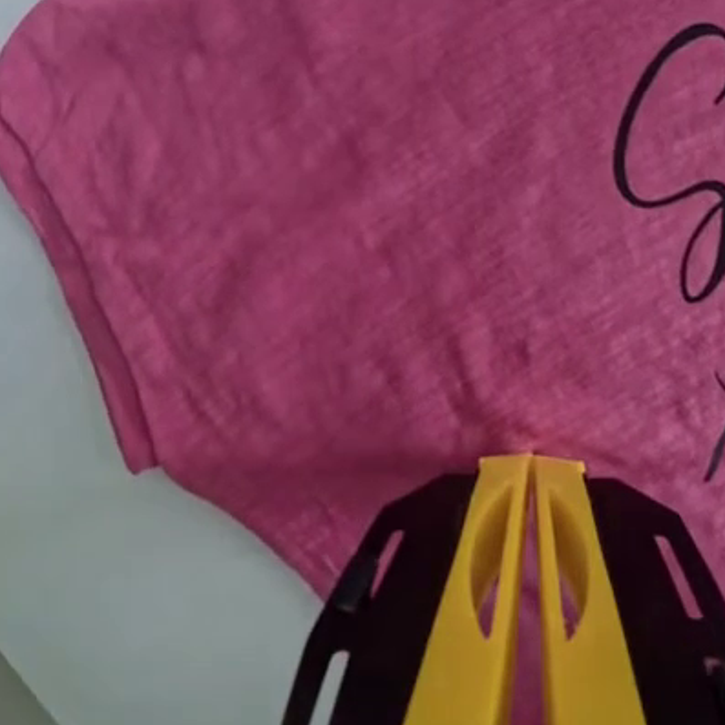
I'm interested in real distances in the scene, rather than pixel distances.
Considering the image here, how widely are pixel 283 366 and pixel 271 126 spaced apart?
9.6 centimetres

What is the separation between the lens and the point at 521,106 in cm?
17.7

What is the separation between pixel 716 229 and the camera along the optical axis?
16.5 cm

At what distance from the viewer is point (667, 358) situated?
18.0 centimetres

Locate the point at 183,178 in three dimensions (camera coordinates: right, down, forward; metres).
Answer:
(-0.080, -0.078, 0.217)

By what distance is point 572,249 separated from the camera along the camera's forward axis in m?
0.18

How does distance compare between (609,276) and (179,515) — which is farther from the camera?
(179,515)

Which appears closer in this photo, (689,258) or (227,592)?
(689,258)

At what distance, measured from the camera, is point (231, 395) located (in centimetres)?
22.8

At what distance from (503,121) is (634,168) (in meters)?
0.05

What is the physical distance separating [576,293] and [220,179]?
15.2 cm

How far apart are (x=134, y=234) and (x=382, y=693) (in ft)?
0.72

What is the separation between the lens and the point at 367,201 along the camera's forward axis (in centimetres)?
19.9

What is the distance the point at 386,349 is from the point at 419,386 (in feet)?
0.06

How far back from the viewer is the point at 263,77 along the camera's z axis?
0.658 ft

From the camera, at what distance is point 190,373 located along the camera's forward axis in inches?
9.10

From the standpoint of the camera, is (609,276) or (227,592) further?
(227,592)

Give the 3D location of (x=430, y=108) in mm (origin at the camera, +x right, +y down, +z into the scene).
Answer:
(19, -96, 186)

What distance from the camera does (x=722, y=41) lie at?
0.15 m

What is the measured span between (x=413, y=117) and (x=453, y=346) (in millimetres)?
89

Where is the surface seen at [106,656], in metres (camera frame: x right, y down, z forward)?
(-0.195, 0.187, 0.312)
